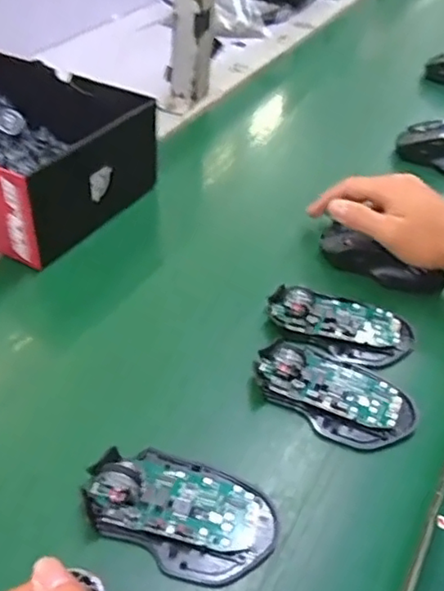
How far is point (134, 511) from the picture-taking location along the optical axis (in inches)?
12.99

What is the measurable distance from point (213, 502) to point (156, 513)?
3.6 cm

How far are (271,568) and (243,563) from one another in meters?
0.019

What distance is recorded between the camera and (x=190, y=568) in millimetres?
318

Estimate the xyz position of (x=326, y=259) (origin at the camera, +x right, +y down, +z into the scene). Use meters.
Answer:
(0.095, -0.029, 0.557)

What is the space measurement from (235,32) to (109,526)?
0.882 m

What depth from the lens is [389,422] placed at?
1.345ft

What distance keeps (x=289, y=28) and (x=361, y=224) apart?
659 mm

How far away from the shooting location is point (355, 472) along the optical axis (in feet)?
1.284

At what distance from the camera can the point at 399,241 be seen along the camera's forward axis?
19.94 inches

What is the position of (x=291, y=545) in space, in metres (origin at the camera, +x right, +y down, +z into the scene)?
(0.042, 0.153, 0.343)

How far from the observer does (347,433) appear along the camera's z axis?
0.410 metres

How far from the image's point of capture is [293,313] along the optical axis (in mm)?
476

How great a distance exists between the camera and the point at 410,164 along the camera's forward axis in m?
0.726

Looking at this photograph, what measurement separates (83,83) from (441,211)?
369 mm

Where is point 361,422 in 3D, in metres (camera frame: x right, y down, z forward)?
(0.096, 0.091, 0.408)

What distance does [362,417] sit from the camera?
411 millimetres

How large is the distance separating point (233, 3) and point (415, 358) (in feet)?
2.432
